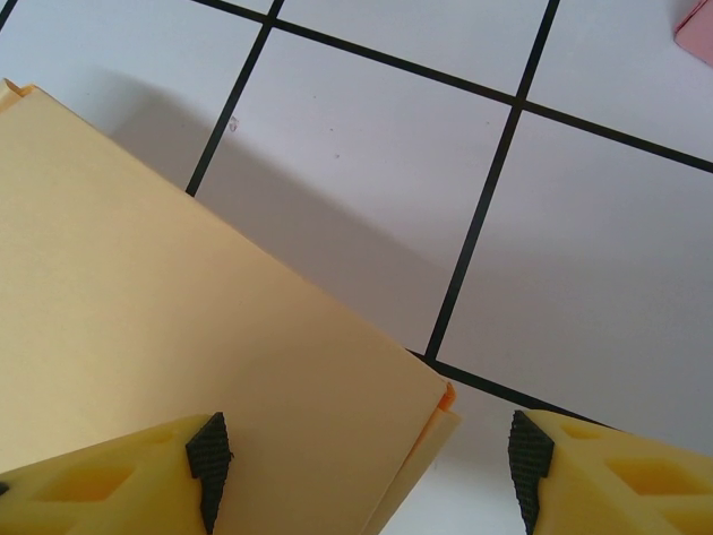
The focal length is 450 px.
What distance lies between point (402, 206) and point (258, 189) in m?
0.052

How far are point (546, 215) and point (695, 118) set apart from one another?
0.220 ft

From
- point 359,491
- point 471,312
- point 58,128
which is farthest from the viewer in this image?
point 471,312

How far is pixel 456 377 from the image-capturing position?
0.486ft

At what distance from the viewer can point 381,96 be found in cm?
16.6

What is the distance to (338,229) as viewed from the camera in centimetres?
15.8

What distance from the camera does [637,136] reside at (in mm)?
160

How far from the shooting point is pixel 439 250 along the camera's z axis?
15.6 cm

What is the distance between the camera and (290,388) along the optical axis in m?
0.103

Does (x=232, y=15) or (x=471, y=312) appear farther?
(x=232, y=15)

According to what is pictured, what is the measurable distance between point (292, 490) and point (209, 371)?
1.30 inches

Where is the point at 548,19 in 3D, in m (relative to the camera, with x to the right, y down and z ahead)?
(0.073, -0.094, 0.169)

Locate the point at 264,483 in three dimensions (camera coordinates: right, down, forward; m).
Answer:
(-0.021, 0.049, 0.100)

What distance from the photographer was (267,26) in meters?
0.172

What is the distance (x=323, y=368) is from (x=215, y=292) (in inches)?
1.29

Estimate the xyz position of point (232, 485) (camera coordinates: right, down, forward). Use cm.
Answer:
(-2.8, 4.9, 10.0)

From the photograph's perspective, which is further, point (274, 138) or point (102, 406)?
point (274, 138)

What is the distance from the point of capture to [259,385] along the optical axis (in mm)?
103

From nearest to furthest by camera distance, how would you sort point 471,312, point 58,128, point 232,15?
point 58,128
point 471,312
point 232,15

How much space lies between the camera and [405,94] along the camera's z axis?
6.52 inches

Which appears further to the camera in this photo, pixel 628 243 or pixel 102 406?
pixel 628 243

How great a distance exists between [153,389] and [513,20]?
0.576 feet

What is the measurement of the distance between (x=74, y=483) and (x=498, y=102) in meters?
0.165
